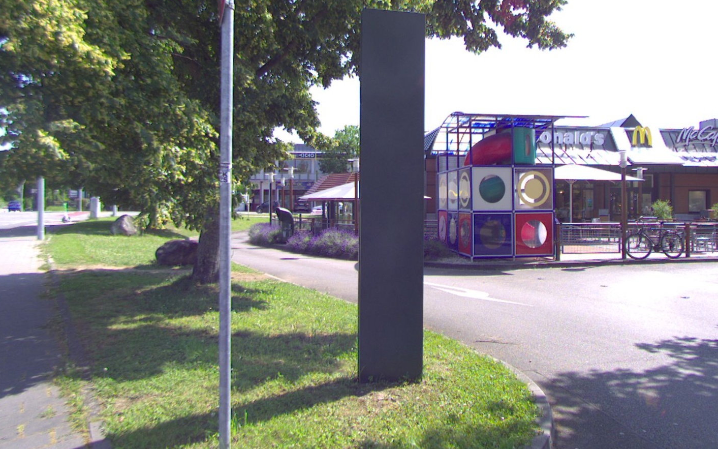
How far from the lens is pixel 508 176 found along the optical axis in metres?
13.6

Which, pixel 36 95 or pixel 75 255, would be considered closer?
pixel 36 95

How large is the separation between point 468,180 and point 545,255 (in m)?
2.91

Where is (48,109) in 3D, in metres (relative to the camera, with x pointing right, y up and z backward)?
(-2.30, 0.83, -3.85)

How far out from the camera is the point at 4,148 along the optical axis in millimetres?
3334

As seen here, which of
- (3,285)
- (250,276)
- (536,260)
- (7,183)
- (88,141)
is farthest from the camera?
(536,260)

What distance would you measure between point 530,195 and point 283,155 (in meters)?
6.85

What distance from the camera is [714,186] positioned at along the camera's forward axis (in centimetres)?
2551

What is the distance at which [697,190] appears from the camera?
88.2ft

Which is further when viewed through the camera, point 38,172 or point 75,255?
point 75,255

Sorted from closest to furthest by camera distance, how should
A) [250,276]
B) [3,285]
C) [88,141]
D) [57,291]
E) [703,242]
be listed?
[88,141], [57,291], [3,285], [250,276], [703,242]

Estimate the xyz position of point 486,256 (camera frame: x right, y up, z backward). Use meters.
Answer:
(3.47, -0.81, -13.53)

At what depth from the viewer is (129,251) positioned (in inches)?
528

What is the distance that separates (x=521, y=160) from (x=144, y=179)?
1136 centimetres

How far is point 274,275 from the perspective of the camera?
11.6 meters

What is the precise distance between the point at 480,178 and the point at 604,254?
446 cm

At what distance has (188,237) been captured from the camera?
25546 millimetres

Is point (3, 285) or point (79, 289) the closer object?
point (79, 289)

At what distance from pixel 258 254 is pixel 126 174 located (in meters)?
12.5

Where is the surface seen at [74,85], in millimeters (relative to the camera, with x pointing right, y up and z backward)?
(-2091, 991, -3816)

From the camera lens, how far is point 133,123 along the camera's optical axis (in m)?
5.21

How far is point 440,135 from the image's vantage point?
1638 cm

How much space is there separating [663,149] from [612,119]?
12.0 feet
